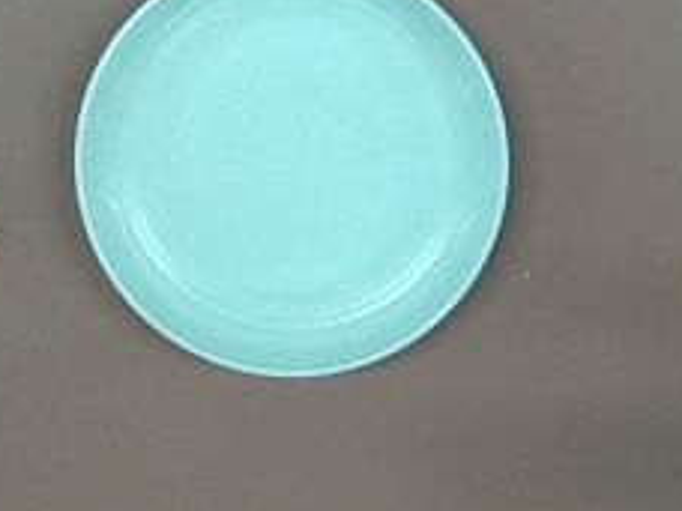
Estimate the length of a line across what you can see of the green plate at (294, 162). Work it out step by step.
Physical size ~ 19.7 cm
Edge pixels: (76, 162), (507, 162)
Size in the image = 507 - 76 = 431 px
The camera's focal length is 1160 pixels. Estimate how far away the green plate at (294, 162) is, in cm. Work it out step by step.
Depth = focal length * physical size / size in the image = 1160 * 19.7 / 431 = 53.0 cm
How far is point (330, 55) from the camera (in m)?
0.541
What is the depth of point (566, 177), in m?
0.556
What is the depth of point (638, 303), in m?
0.568
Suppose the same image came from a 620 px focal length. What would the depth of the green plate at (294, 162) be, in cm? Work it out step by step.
Depth = focal length * physical size / size in the image = 620 * 19.7 / 431 = 28.3 cm
